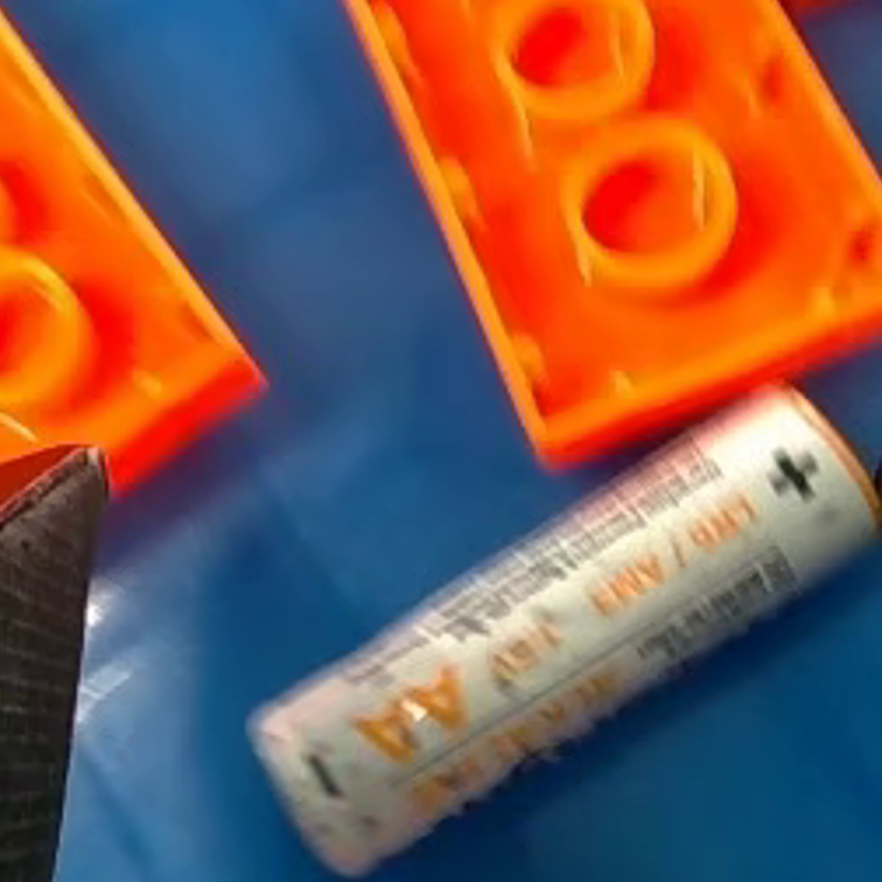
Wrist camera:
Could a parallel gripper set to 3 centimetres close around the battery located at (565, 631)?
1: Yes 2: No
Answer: 1: Yes
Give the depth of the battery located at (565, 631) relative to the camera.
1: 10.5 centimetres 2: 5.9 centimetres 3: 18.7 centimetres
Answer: 1: 10.5 centimetres
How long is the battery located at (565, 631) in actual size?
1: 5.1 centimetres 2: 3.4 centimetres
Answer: 1: 5.1 centimetres
